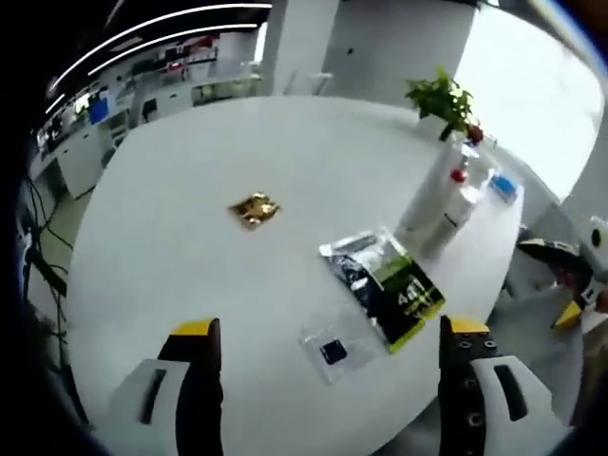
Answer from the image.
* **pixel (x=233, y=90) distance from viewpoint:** 291.8 cm
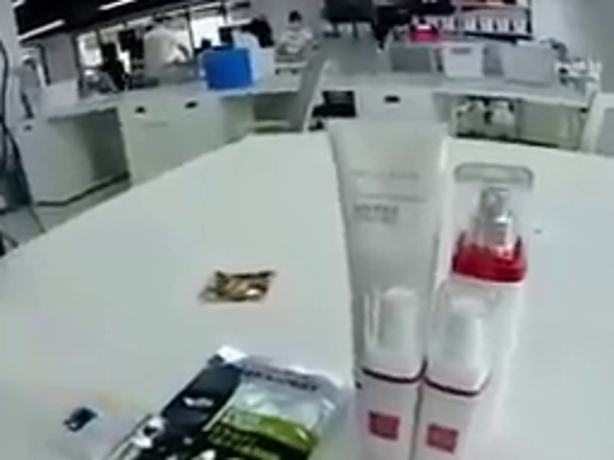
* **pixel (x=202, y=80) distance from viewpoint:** 368.7 cm
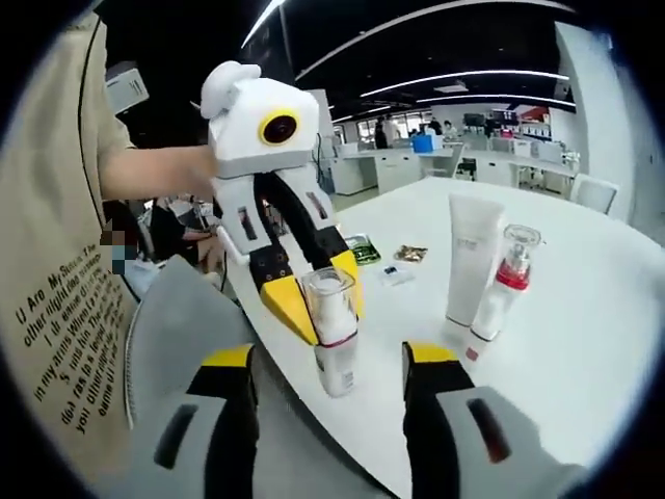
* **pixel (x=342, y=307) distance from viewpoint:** 12.3 cm
